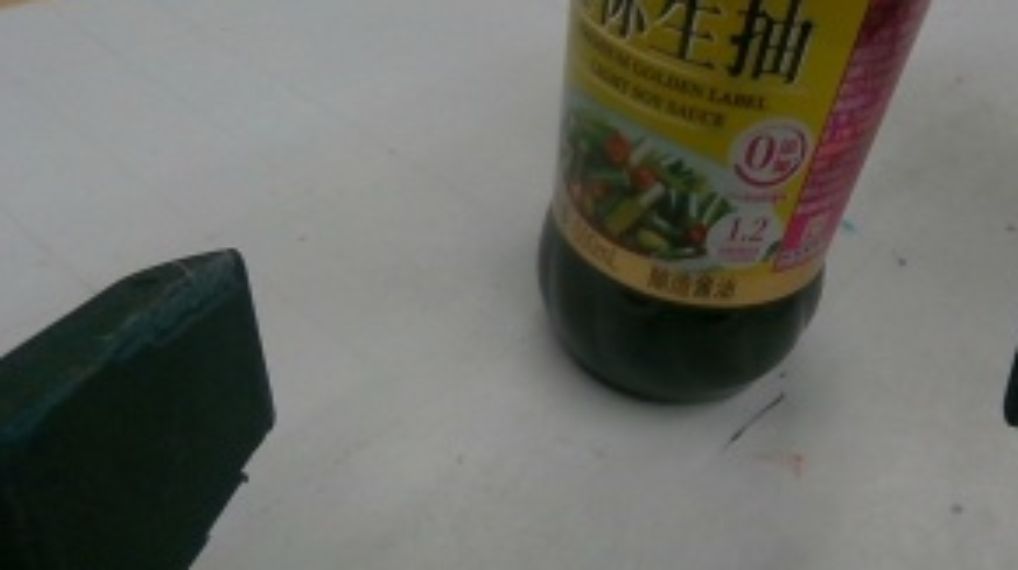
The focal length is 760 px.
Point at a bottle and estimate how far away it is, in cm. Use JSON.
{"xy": [750, 5], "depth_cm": 11.0}
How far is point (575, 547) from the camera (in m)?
0.151
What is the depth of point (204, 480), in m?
0.072
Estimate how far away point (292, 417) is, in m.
0.164
